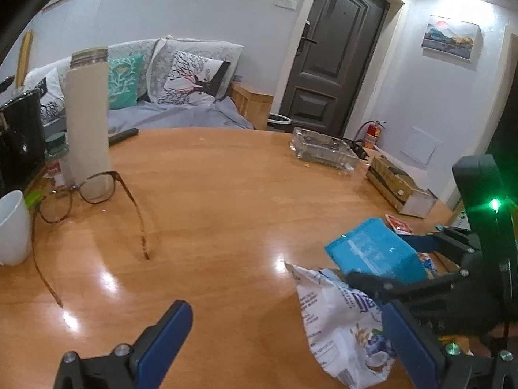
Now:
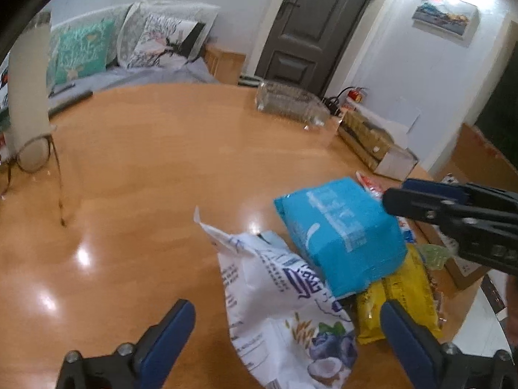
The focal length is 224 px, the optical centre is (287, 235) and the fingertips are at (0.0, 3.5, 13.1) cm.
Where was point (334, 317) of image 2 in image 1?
[382, 324]
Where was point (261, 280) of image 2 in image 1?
[337, 301]
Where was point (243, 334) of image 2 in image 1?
[318, 341]
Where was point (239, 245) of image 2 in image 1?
[322, 279]
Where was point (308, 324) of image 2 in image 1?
[365, 330]
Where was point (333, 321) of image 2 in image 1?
[381, 327]
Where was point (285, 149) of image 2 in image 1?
[324, 194]
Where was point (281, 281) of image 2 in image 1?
[351, 301]
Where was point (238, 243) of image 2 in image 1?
[321, 277]
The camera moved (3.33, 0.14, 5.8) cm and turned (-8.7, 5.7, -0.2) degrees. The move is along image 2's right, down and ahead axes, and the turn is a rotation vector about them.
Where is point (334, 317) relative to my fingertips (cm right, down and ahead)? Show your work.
In image 1: (382, 324)
Lens distortion: too large to triangulate
Depth by eye ≈ 11.4 cm
Right of the camera ≈ 2.5 cm
Down from the camera ≈ 4.4 cm
From the fingertips = (right, down, depth) - fingertips = (2.5, 4.4, 11.4) - (0.0, 3.5, 13.1) = (2.5, 0.9, -1.7) cm
Between the fingers? maybe
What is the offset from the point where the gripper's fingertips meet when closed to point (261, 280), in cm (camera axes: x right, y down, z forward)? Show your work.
In image 1: (337, 301)
Lens distortion: small
Without the rotation = (337, 301) rotated by (8.7, -5.7, 0.2) degrees = (313, 265)
Shift in x = 313 - 261 = 52 px
Pixels from centre = 313 - 287 = 26 px
Depth = (focal length · move right - pixels from centre · move ahead) / shift = (224 · 3.33 - 26 · 5.8) / 52 = (745.92 - 150.8) / 52 = 595.12 / 52 = 11.4 cm
Right of the camera = (x - centre x) · depth / focal length = (261 - 287) · 11.4 / 224 = -1.3 cm
Down from the camera = (y - centre y) · depth / focal length = (280 - 235) · 11.4 / 224 = 2.3 cm
From the fingertips = (right, down, depth) - fingertips = (-1.3, 2.3, 11.4) - (0.0, 3.5, 13.1) = (-1.3, -1.2, -1.7) cm
Between the fingers? maybe
